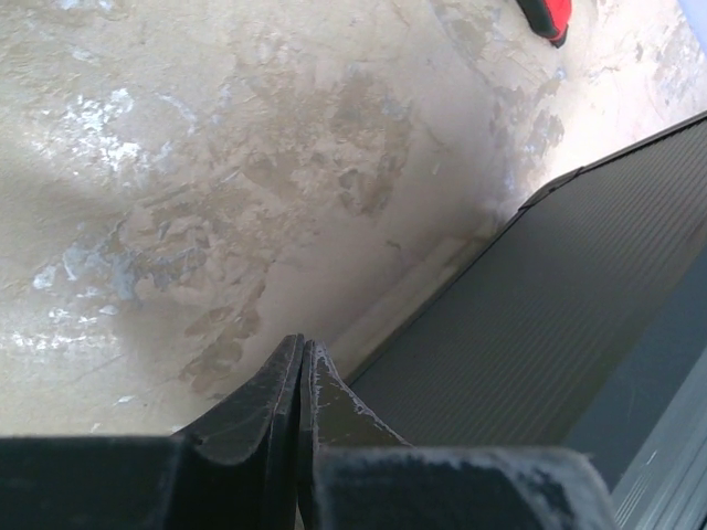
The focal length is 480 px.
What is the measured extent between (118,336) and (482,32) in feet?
0.993

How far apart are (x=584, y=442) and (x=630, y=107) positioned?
0.509 meters

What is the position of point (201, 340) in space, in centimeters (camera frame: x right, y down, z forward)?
(-8.5, 4.2, 26.2)

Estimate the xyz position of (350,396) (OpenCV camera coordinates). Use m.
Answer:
(-0.001, 0.026, 0.094)

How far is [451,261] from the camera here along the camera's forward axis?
15.89 inches

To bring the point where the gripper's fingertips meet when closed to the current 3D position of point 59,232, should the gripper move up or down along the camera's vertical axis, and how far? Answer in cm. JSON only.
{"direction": "up", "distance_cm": 3.9}

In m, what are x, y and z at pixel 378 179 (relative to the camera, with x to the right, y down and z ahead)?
(0.016, -0.056, 0.314)

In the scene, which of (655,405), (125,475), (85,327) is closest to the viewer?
(125,475)

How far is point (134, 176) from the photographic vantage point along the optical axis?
208mm

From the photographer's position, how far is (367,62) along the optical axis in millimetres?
276

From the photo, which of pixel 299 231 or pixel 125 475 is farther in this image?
pixel 299 231

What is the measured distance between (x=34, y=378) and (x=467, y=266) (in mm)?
317

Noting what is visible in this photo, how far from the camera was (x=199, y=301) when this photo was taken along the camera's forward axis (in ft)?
0.829

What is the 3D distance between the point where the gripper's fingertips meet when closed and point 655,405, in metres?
0.111

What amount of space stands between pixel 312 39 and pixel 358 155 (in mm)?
74

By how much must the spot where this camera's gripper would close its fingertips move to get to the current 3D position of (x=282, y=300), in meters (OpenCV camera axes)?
(-0.029, -0.003, 0.145)

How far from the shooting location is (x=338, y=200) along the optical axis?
29.6 centimetres

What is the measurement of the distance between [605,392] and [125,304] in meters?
0.206

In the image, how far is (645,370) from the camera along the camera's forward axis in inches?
6.31

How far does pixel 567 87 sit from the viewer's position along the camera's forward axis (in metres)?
0.436

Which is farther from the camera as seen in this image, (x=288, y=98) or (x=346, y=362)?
(x=346, y=362)

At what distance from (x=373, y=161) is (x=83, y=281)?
7.16 inches

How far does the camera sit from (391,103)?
11.79 inches

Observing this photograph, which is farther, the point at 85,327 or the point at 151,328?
the point at 151,328

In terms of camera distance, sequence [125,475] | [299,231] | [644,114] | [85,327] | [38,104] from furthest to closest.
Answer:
[644,114] → [299,231] → [85,327] → [38,104] → [125,475]

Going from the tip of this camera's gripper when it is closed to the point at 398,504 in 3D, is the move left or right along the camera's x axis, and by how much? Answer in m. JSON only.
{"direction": "right", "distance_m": 0.018}

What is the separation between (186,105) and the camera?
0.702ft
